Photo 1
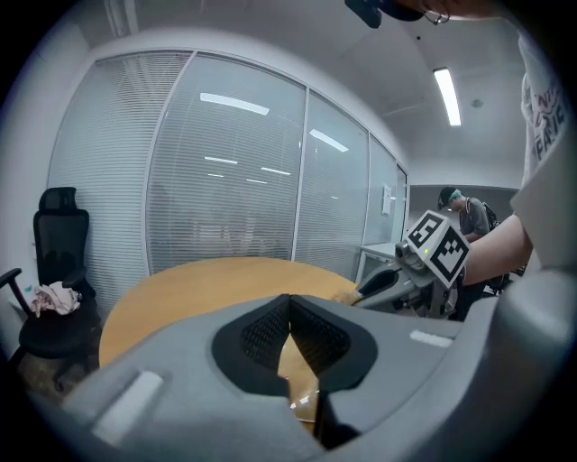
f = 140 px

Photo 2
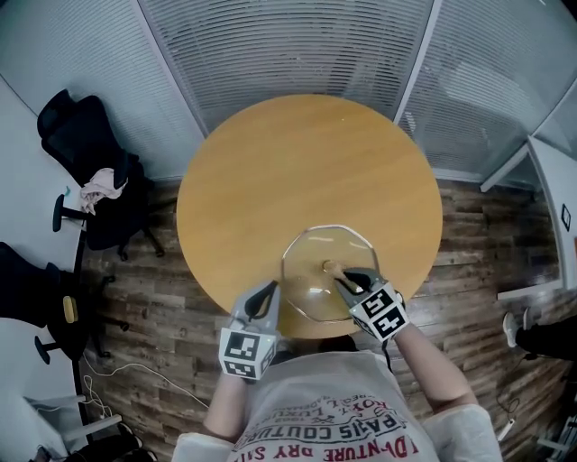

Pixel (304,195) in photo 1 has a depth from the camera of 116.3 centimetres.
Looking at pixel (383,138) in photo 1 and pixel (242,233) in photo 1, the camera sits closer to pixel (242,233) in photo 1.
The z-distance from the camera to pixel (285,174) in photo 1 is 105.8 centimetres.
